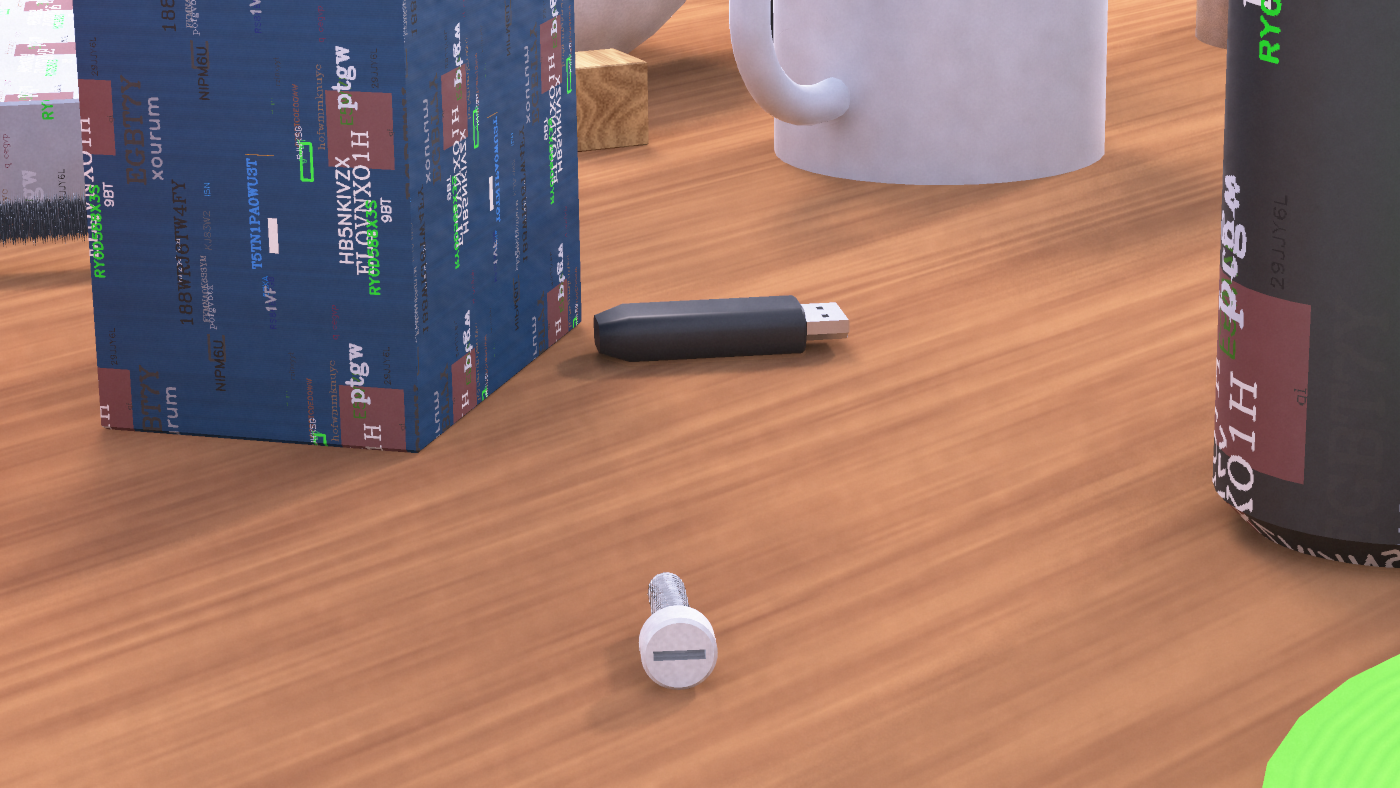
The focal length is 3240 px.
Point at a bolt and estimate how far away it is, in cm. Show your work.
Location: (675, 637)
Edges: (641, 631), (713, 631)
Size in the image = 713 - 641 = 72 px
True size ~ 1.1 cm
Depth = focal length * true size / size in the image = 3240 * 1.1 / 72 = 49.5 cm
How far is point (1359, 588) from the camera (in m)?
0.519
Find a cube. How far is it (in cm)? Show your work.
Location: (611, 100)
Edges: (611, 49), (613, 147)
Size in the image = sqrt((613 - 611)**2 + (147 - 49)**2) = 98 px
True size ~ 2.6 cm
Depth = focal length * true size / size in the image = 3240 * 2.6 / 98 = 86.0 cm
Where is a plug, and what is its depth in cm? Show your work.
Location: (715, 328)
Edges: (594, 334), (848, 321)
Size in the image = sqrt((848 - 594)**2 + (334 - 321)**2) = 254 px
True size ~ 5.2 cm
Depth = focal length * true size / size in the image = 3240 * 5.2 / 254 = 66.3 cm
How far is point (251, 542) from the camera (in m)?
0.548
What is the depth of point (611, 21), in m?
0.910
